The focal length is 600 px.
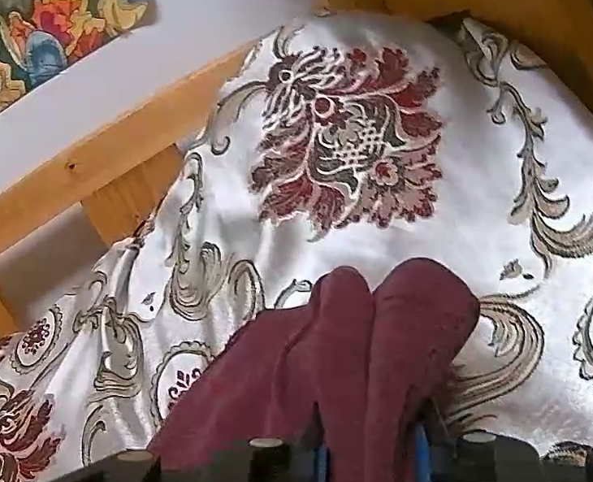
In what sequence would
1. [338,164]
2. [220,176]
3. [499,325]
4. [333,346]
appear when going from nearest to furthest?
[333,346] < [499,325] < [338,164] < [220,176]

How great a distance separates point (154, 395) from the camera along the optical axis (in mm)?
378

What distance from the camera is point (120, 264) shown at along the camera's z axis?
20.80 inches

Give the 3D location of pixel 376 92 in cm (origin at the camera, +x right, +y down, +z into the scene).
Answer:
(5.4, -10.3, 40.8)

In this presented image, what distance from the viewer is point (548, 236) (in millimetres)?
269

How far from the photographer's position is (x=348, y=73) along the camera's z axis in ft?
1.394

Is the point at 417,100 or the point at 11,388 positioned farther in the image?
the point at 11,388

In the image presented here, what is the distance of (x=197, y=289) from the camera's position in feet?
1.377

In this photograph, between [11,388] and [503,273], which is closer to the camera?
[503,273]

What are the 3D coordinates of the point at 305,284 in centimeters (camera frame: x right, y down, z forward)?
(0.5, 2.5, 34.2)

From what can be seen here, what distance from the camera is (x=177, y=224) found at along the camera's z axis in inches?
19.26

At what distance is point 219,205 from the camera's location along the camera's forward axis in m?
0.440

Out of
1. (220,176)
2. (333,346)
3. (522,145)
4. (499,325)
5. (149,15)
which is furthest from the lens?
(149,15)

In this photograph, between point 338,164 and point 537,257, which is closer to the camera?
point 537,257

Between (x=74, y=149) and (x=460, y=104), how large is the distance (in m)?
0.400

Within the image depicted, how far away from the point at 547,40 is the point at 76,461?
40.8 centimetres

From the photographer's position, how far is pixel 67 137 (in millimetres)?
657

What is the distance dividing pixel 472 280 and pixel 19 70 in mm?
581

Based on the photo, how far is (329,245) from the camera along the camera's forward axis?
1.172 ft

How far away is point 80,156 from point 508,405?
0.530 meters

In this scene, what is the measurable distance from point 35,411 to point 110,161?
0.279 metres

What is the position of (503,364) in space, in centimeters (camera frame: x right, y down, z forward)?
(7.8, 4.7, 21.7)

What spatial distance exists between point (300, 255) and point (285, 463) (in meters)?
0.271
